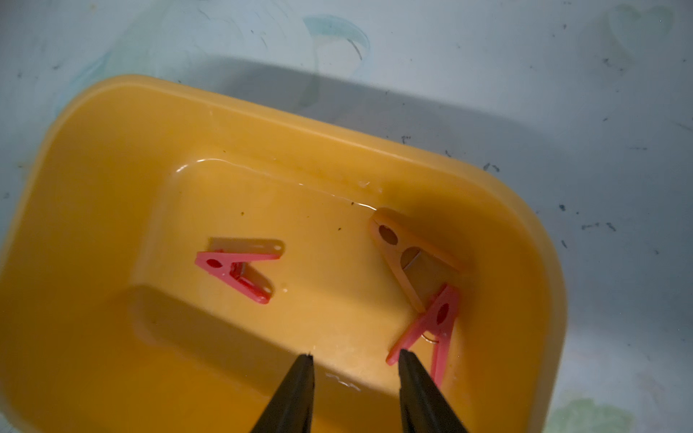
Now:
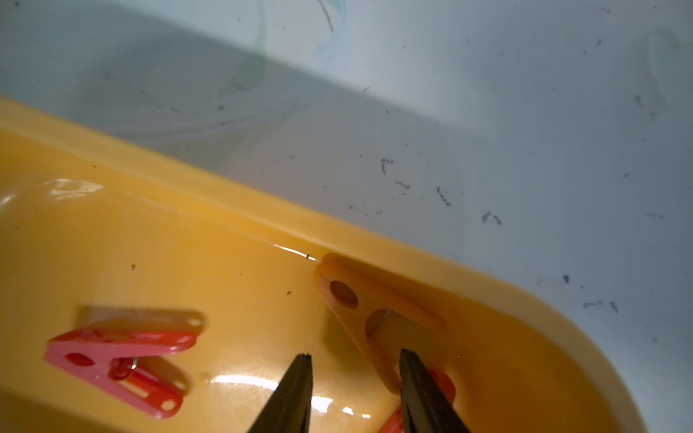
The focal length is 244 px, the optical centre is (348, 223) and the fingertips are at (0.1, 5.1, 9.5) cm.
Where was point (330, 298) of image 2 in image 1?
[378, 236]
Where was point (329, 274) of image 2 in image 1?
[379, 220]
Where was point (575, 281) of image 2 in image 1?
[571, 209]
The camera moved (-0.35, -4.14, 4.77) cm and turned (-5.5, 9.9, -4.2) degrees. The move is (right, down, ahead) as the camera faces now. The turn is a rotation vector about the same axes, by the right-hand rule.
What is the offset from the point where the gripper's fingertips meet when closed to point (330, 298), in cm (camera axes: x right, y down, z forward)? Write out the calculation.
In image 1: (378, 236)
Lens distortion: small
Corrected for the turn = (378, 236) rotated by (5.5, -9.9, 4.2) degrees = (336, 213)
Shift in y = 213 - 298 = -85 px
Pixels from centre = 213 - 223 = -10 px
Depth = (focal length * move down - pixels from centre * move ahead) / shift = (244 * (-4.14) - (-10) * 4.77) / (-85) = (-1010.16 - (-47.7)) / (-85) = -962.46 / (-85) = 11.3 cm
Right of the camera: about -0.8 cm
Down from the camera: about 3.2 cm
Offset = (right, down, depth) - fingertips = (-0.8, 3.2, 11.3) - (0.1, 5.1, 9.5) = (-0.9, -1.9, 1.8) cm
Between the fingers? no
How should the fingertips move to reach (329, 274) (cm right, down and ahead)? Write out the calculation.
In image 1: (379, 220)
Lens distortion: small
Corrected for the turn = (379, 220) rotated by (5.5, -9.9, 4.2) degrees = (338, 197)
Shift in y = 197 - 274 = -77 px
Pixels from centre = 197 - 223 = -26 px
Depth = (focal length * move down - pixels from centre * move ahead) / shift = (244 * (-4.14) - (-26) * 4.77) / (-77) = (-1010.16 - (-124.02)) / (-77) = -886.14 / (-77) = 11.5 cm
Right of the camera: about -0.9 cm
Down from the camera: about 2.2 cm
Offset = (right, down, depth) - fingertips = (-0.9, 2.2, 11.5) - (0.1, 5.1, 9.5) = (-1.0, -2.9, 2.0) cm
Between the fingers? no
